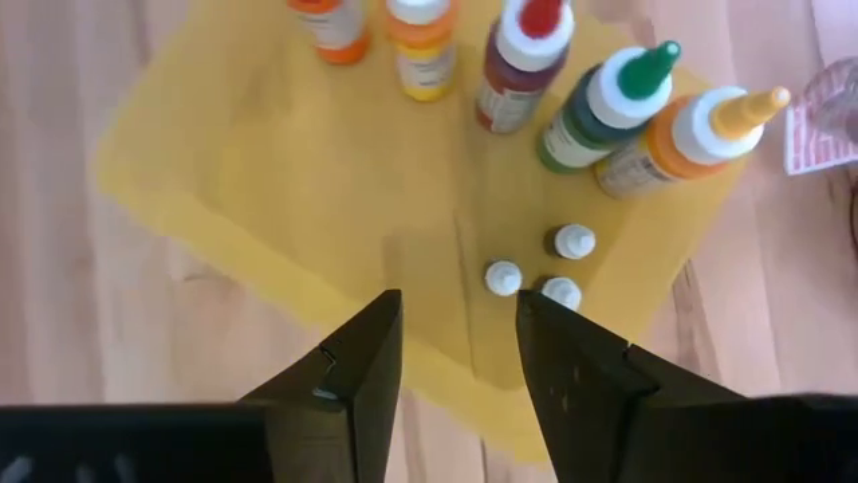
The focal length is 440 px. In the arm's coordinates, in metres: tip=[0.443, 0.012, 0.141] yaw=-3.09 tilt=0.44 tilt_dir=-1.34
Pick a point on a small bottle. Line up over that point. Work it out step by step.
Small bottle: at (534, 27)
Where the gripper would land: (465, 288)
Error right in the picture: about 0.026 m
Error up in the picture: about 0.103 m
Picture right, in the arm's axes = (cos(yaw), sin(yaw)) = (cos(-3.09), sin(-3.09)) = (-0.999, -0.052)
Picture up, in the arm's axes = (-sin(yaw), cos(yaw)) = (0.052, -0.999)
Move = error right * picture right + error up * picture up = 0.026 * (-0.999, -0.052) + 0.103 * (0.052, -0.999) = (-0.021, -0.104) m
Target = tip + move = (0.443, 0.012) + (-0.021, -0.104) = (0.422, -0.092) m
Distance to move = sqrt((-0.021)^2 + (-0.104)^2) = 0.106 m
Already lined up (within 0.02 m)? 0.106 >= 0.02, so no
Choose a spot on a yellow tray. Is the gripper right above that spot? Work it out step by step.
Yellow tray: at (341, 189)
Where the gripper would land: (465, 288)
Error right in the picture: about -0.073 m
Error up in the picture: about 0.058 m
Picture right, in the arm's axes = (cos(yaw), sin(yaw)) = (cos(-3.09), sin(-3.09)) = (-0.999, -0.052)
Picture up, in the arm's axes = (-sin(yaw), cos(yaw)) = (0.052, -0.999)
Move = error right * picture right + error up * picture up = -0.073 * (-0.999, -0.052) + 0.058 * (0.052, -0.999) = (0.076, -0.054) m
Target = tip + move = (0.443, 0.012) + (0.076, -0.054) = (0.519, -0.042) m
Distance to move = sqrt(0.076^2 + (-0.054)^2) = 0.093 m
Lined up (within 0.02 m)? 0.093 >= 0.02, so no
